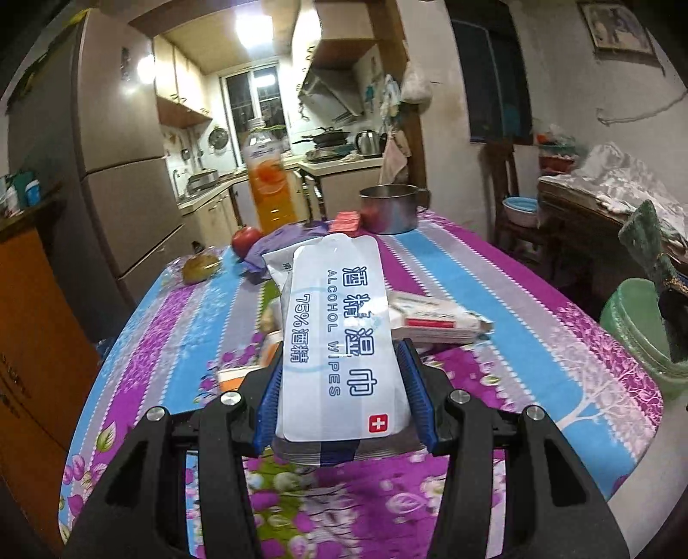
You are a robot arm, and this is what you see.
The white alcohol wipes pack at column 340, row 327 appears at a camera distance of 4.0 inches.
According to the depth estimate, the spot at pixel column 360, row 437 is 3.2 inches from the camera.
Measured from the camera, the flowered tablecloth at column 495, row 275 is 15.1 inches away.
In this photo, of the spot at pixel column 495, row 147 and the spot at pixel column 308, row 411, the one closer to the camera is the spot at pixel column 308, row 411.
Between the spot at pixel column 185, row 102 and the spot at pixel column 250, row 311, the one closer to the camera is the spot at pixel column 250, row 311.
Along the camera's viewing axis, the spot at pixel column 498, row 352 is 9.9 inches out.
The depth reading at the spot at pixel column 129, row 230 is 25.6 inches.
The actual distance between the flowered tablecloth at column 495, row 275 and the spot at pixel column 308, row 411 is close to 15.6 inches.
